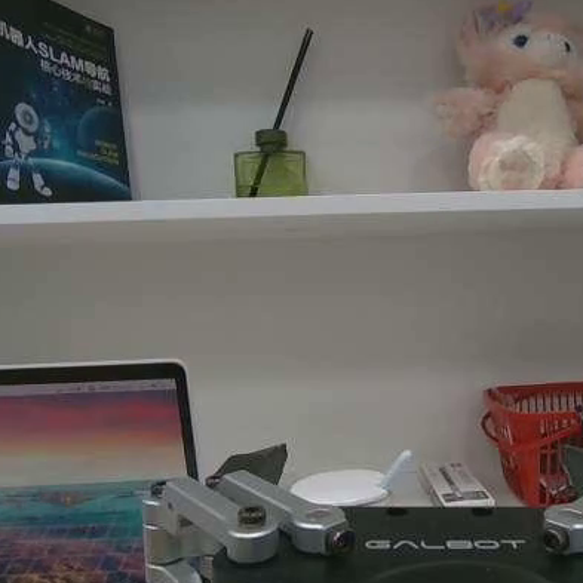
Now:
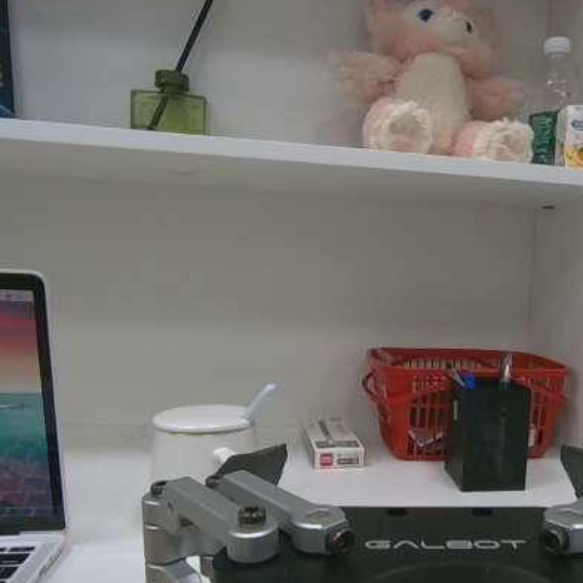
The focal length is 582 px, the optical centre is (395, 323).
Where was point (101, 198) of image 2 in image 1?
[212, 259]
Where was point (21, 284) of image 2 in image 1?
[164, 372]
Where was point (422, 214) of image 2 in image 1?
[528, 244]
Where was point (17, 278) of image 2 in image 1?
[160, 367]
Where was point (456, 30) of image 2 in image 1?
[554, 52]
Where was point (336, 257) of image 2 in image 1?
[443, 297]
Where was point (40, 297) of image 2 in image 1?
[182, 383]
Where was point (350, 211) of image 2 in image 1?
[454, 248]
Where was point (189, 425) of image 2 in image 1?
[328, 499]
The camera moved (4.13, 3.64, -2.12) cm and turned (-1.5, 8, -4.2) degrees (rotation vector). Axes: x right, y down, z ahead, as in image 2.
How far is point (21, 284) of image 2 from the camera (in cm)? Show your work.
In image 1: (164, 372)
Lens distortion: small
With the camera's turn undone = (164, 372) rotated by (1.5, -8, 4.2) degrees = (62, 338)
Shift in y = 338 − 284 = 54 px
Pixels from centre = 338 − 323 = 15 px
Depth = (focal length × move down − pixels from centre × move ahead) ÷ shift = (582 × 3.64 − 15 × (-2.12)) ÷ 54 = (2118.48 − (-31.8)) ÷ 54 = 2150.28 ÷ 54 = 39.8 cm
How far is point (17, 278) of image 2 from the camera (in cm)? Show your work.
In image 1: (160, 367)
Lens distortion: small
With the camera's turn undone = (160, 367) rotated by (1.5, -8, 4.2) degrees = (57, 333)
Shift in y = 333 − 278 = 55 px
Pixels from centre = 333 − 323 = 10 px
Depth = (focal length × move down − pixels from centre × move ahead) ÷ shift = (582 × 3.64 − 10 × (-2.12)) ÷ 55 = (2118.48 − (-21.2)) ÷ 55 = 2139.68 ÷ 55 = 38.9 cm
